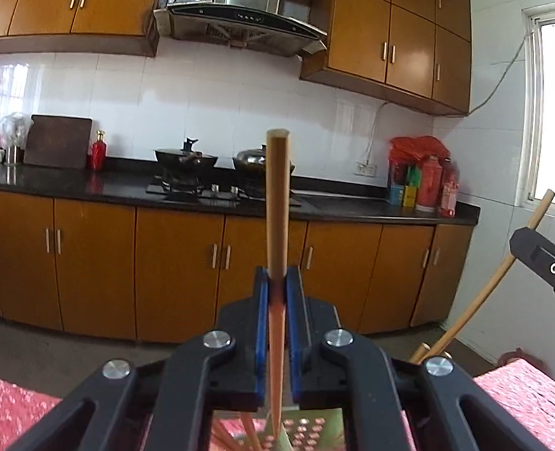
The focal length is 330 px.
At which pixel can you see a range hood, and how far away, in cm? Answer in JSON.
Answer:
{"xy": [241, 10], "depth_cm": 123.0}

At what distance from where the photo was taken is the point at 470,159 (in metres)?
1.867

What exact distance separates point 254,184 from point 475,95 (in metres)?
1.611

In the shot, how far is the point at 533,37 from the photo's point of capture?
4.203 ft

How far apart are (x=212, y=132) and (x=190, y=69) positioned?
399 millimetres

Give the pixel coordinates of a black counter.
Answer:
[120, 185]

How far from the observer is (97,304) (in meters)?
1.306

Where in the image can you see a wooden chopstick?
(278, 190)

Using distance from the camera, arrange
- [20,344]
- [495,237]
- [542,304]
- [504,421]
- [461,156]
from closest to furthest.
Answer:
[504,421] → [20,344] → [542,304] → [495,237] → [461,156]

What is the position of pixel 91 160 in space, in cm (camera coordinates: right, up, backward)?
(-104.2, 34.5, -157.9)

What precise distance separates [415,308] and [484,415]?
201.3 centimetres

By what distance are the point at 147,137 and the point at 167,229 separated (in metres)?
0.705

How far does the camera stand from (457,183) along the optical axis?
1795 millimetres

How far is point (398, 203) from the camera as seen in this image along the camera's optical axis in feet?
6.654

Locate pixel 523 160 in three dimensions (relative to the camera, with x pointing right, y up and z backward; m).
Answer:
(1.433, 0.342, -1.462)

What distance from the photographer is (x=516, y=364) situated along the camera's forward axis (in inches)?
23.93

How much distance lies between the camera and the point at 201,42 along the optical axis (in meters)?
1.640

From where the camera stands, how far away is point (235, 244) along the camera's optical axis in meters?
1.408

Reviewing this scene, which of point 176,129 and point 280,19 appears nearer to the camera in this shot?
point 280,19

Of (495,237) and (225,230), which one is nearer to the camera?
(225,230)
